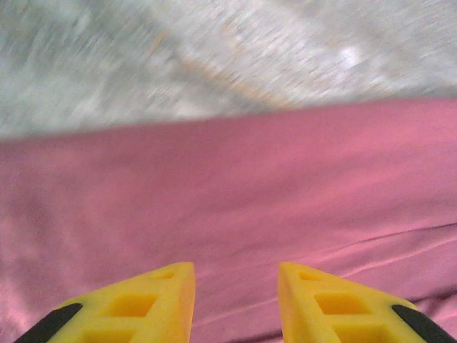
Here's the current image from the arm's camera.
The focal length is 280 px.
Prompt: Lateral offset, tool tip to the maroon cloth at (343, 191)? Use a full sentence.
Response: Seen from the wrist camera, the maroon cloth at (343, 191) is offset from the fingertips by 5.8 centimetres right.

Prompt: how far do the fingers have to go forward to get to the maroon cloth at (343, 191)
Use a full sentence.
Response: Looking down the gripper's axis, the fingertips are behind the maroon cloth at (343, 191) by 6.3 centimetres.

